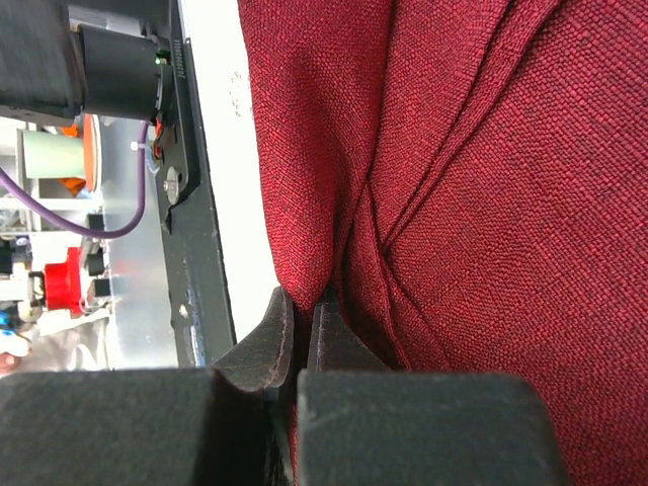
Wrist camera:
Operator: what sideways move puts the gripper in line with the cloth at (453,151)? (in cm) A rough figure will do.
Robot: Right by 4cm
